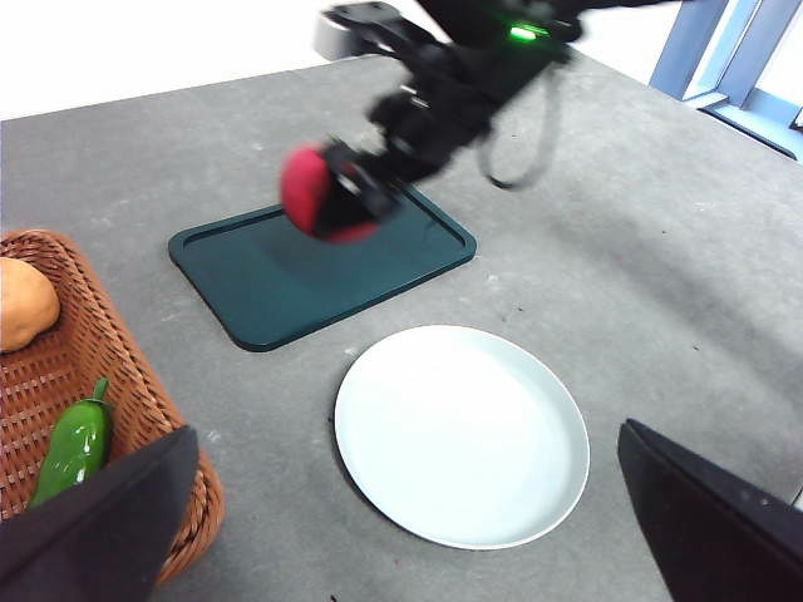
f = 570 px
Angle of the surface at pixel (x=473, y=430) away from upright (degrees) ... 89°
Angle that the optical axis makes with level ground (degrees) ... 44°
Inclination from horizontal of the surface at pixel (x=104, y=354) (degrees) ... 67°
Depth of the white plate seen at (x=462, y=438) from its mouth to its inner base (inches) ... 0.5 inches
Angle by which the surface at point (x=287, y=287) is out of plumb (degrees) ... 89°
